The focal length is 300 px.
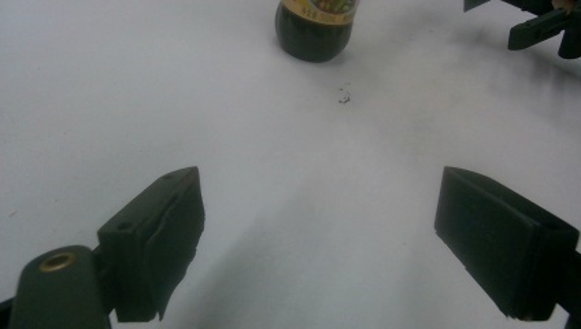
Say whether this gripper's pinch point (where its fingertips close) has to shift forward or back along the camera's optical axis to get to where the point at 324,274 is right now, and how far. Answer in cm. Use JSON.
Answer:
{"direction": "forward", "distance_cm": 2.7}

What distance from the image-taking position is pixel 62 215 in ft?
0.436

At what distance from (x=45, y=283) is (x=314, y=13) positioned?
0.716ft

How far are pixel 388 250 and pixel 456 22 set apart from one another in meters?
0.363

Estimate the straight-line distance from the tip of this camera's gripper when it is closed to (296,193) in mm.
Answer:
54

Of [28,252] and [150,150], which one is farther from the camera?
[150,150]

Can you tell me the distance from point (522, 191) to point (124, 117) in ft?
0.870

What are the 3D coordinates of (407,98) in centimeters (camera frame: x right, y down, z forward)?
(9.9, -5.5, 24.7)

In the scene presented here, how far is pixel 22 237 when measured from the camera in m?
0.124

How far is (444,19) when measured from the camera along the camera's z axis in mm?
378

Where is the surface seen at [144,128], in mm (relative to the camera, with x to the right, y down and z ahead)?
(-85, -21, 174)

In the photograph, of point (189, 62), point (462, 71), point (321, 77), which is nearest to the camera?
point (189, 62)

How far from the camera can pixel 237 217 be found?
15.0 cm

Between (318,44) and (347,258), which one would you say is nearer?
(347,258)

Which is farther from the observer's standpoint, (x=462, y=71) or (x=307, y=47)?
(x=462, y=71)

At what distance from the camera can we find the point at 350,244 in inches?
5.98

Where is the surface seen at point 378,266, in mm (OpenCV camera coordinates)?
(45, 51, 147)

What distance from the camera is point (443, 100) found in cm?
25.6

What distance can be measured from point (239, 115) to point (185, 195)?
4.73 inches

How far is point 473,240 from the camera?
0.261 ft

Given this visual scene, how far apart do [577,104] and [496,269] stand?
0.350 meters

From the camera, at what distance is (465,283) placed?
151mm

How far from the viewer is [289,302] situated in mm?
129

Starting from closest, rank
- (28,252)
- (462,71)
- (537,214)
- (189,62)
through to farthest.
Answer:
(537,214) < (28,252) < (189,62) < (462,71)

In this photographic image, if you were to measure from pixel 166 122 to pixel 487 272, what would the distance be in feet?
0.562

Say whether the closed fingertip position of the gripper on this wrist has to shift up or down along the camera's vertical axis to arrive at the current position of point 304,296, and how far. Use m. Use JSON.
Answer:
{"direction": "down", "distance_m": 0.052}

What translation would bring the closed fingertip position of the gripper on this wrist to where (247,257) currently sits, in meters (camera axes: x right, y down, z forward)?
(-0.030, 0.037, 0.025)
